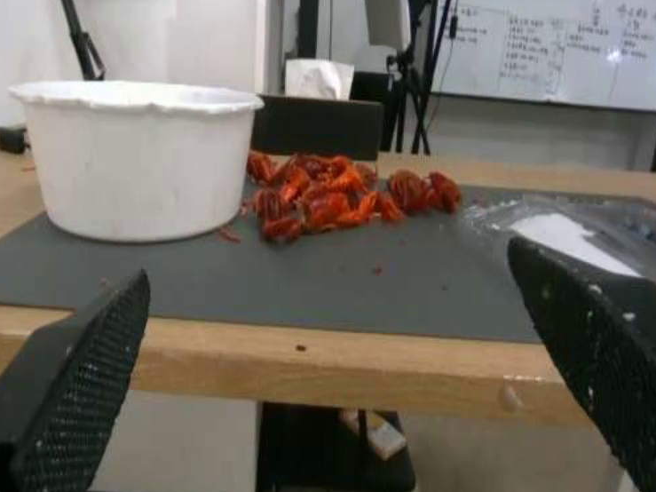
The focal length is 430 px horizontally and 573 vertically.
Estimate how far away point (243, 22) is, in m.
0.786
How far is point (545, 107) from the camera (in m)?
2.798
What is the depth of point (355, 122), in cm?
75.7
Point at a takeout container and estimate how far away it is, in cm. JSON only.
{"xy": [140, 161], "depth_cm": 34.2}
